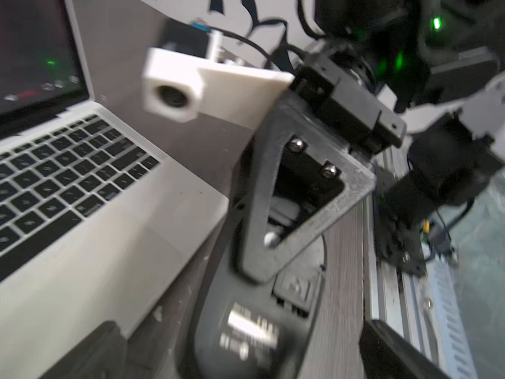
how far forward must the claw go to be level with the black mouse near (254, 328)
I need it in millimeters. That'd be 5 mm.
